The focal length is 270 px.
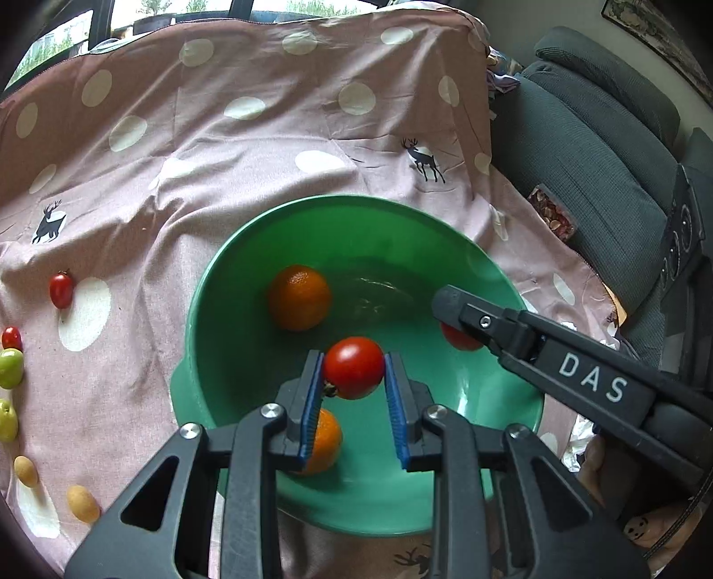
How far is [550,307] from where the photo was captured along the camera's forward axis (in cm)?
33.4

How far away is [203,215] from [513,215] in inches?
21.15

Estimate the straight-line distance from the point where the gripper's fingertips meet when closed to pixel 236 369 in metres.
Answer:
0.07

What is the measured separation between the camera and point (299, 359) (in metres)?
0.18

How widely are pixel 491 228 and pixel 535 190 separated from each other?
0.20 meters

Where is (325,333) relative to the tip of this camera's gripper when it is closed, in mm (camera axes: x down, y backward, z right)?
(-4, -69, -23)

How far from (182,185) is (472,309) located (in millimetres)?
276

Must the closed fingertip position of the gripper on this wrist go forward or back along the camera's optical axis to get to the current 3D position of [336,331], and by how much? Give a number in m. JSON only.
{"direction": "forward", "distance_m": 0.073}

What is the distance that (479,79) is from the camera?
405 mm

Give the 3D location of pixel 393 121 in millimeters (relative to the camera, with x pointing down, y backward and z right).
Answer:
(-296, -408, 63)

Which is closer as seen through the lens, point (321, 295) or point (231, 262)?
point (231, 262)

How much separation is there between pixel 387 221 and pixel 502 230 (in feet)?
1.02

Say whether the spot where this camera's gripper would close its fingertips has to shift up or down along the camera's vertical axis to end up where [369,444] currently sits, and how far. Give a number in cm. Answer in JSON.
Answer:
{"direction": "down", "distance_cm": 6.7}

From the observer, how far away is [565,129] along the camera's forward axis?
43.6cm

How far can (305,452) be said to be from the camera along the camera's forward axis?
0.222ft

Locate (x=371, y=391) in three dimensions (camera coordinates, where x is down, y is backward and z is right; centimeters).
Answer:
(4.2, -11.1, 0.6)

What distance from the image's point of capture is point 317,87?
382 millimetres

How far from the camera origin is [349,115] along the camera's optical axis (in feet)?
1.30

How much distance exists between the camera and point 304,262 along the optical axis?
0.20m

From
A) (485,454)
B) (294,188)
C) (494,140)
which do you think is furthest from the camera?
(494,140)

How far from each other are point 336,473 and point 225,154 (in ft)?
1.19

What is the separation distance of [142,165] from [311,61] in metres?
0.34

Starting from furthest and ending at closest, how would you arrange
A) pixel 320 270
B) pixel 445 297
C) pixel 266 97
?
pixel 266 97, pixel 320 270, pixel 445 297

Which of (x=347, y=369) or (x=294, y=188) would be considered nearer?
(x=347, y=369)

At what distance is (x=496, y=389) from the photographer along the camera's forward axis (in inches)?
6.49

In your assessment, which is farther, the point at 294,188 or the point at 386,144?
the point at 386,144

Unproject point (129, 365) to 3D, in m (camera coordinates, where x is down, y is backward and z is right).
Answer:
(0.052, -0.139, -0.162)
